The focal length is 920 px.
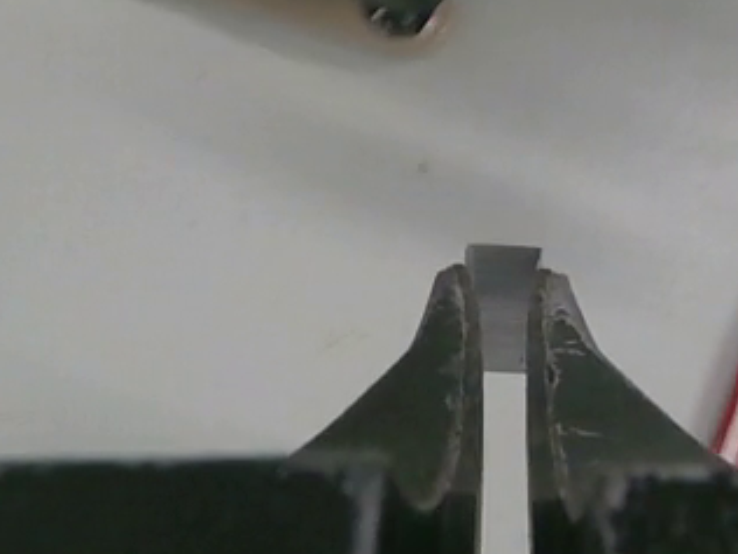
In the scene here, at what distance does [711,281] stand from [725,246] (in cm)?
1.5

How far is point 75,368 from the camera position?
338 mm

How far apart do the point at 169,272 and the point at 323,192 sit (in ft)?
0.20

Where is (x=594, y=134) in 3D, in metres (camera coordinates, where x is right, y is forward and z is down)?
(0.087, 0.342, -0.055)

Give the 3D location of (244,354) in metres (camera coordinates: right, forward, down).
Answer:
(-0.043, 0.338, 0.026)

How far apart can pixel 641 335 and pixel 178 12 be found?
21.1cm

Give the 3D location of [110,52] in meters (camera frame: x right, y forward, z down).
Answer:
(-0.093, 0.346, -0.083)

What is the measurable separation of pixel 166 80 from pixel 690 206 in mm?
203

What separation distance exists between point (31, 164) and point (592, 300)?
0.683 feet

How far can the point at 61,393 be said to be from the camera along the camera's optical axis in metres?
0.34

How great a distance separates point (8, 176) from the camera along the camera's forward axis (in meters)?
0.34

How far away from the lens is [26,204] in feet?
1.12

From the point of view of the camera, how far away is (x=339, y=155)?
343 millimetres

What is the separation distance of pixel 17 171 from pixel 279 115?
0.09m

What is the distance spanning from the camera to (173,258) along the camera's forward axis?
0.34m

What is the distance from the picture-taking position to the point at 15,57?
0.35 meters

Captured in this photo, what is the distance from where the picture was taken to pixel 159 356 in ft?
1.11

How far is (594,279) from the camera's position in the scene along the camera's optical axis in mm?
339
